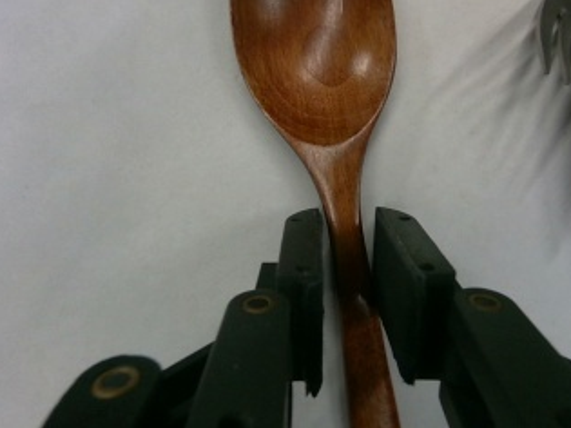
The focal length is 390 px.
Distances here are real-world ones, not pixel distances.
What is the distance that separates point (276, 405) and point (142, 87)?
0.094 metres

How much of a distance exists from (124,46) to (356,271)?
0.287 feet

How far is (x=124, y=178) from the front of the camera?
4.37 inches

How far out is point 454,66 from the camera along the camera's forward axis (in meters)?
0.110

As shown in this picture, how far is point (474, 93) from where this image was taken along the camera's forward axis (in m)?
0.109

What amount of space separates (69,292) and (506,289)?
4.81 inches

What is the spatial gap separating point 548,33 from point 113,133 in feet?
0.414

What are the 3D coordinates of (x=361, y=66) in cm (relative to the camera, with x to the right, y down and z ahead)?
(1.7, -3.4, 8.9)

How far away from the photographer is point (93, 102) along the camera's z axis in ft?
0.365

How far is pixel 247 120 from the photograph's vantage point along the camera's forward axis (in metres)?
0.110

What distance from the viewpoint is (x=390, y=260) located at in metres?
0.080

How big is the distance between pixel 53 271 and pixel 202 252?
0.040m

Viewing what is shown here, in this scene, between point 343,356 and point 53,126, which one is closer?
point 343,356

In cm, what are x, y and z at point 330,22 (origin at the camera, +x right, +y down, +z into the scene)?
(1.1, -4.4, 8.9)

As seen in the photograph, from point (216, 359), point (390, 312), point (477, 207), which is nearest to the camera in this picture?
point (216, 359)

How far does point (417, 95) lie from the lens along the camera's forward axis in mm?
110

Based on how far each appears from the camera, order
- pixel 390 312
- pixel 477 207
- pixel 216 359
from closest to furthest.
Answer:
pixel 216 359 → pixel 390 312 → pixel 477 207

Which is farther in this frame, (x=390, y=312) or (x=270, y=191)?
(x=270, y=191)

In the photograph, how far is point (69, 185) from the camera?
0.111m

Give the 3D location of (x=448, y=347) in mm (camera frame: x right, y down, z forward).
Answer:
(29, 24, 68)

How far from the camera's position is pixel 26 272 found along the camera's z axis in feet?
0.365

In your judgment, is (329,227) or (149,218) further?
(149,218)
